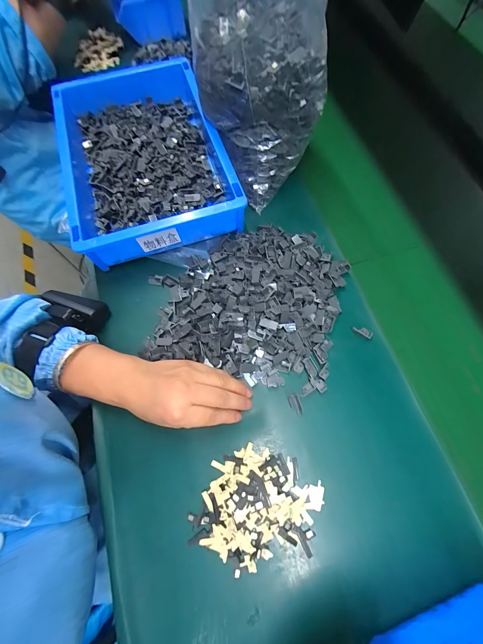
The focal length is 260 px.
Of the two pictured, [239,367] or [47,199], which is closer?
[239,367]

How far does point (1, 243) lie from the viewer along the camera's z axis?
1374 mm

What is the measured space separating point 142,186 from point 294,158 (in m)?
0.219

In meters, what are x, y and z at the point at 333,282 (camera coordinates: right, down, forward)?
(0.117, -0.051, 0.331)

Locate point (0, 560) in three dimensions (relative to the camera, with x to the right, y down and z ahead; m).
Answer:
(-0.162, 0.160, 0.175)

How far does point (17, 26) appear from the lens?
0.408m

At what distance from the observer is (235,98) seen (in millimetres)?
286

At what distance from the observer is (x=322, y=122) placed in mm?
556

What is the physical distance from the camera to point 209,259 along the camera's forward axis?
0.361 m

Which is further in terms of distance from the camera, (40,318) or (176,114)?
(176,114)

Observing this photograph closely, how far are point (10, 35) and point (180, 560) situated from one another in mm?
775

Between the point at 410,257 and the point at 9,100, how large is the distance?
102.7 cm

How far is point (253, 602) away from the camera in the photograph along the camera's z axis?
0.795 feet

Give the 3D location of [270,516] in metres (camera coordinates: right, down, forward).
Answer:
(0.029, 0.192, 0.258)

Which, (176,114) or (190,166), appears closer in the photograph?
(190,166)

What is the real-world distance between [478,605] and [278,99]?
0.519 meters

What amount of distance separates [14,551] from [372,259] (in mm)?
933

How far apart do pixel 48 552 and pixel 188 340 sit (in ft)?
0.672

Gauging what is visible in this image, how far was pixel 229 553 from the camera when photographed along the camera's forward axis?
0.828 ft

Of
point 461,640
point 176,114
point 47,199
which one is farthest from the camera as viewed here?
point 47,199

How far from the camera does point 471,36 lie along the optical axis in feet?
1.672

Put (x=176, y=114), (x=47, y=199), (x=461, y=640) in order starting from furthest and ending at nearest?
(x=47, y=199) → (x=176, y=114) → (x=461, y=640)

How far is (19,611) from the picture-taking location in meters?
0.166
